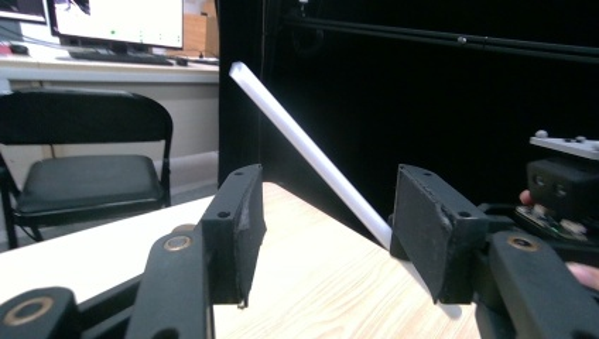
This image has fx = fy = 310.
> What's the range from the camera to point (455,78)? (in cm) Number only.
101.4
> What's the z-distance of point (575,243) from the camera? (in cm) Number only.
17.8
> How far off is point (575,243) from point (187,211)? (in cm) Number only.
52.5
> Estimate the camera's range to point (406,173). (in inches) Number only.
4.2
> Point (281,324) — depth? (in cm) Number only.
36.7
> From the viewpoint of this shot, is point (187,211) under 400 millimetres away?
no
